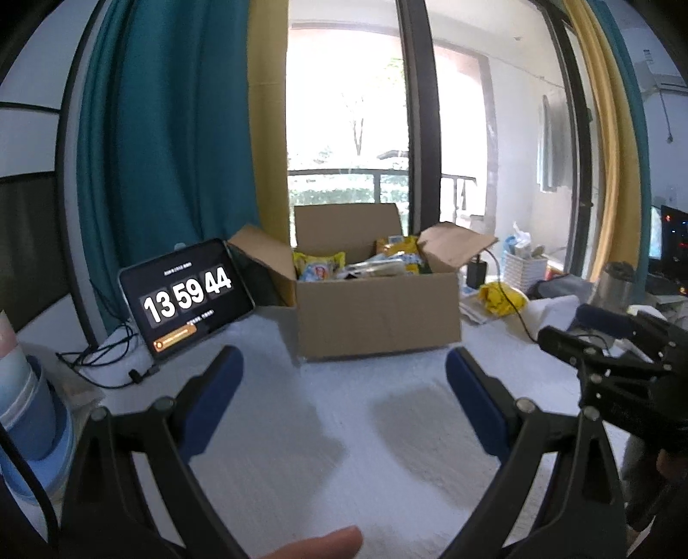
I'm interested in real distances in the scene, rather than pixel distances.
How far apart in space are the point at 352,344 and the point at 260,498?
0.795 feet

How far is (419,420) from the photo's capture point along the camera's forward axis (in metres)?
0.280

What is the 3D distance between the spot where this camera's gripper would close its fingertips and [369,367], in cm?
27.8

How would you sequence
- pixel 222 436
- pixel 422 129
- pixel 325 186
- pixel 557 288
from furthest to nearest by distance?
pixel 325 186 > pixel 422 129 > pixel 557 288 > pixel 222 436

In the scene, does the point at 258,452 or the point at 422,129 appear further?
the point at 422,129

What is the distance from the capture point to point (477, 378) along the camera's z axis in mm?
84

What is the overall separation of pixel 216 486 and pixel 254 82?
61.0cm

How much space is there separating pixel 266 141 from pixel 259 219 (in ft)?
0.548

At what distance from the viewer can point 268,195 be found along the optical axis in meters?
0.512

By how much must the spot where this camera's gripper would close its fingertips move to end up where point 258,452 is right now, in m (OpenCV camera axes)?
(-0.092, 0.155, 0.103)

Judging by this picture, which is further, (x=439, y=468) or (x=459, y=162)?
(x=459, y=162)

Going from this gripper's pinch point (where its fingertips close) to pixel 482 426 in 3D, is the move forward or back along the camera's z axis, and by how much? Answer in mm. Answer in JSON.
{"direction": "back", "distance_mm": 57}

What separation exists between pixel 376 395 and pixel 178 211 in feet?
1.579

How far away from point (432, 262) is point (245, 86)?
501 millimetres

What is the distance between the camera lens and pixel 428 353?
0.414 meters

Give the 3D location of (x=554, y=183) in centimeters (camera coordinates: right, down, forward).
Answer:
(138.9, -61.9, 123.3)

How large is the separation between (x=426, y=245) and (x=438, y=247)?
0.040m

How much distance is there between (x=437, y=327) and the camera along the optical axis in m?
0.391

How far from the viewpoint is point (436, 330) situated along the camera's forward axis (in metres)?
0.391

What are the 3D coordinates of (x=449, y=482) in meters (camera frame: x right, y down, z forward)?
(0.107, 0.206, 0.192)

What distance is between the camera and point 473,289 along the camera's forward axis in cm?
58.9

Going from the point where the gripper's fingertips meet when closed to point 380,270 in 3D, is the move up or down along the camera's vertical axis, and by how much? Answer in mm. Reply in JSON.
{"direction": "up", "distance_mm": 47}

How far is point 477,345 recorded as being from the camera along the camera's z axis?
1.371 ft

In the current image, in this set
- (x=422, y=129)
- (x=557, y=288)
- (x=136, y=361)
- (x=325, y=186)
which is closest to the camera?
(x=136, y=361)

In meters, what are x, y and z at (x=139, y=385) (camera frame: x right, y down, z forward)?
(-0.314, 0.165, 0.294)

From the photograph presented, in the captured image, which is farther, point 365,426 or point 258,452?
point 365,426

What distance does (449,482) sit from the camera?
0.628 feet
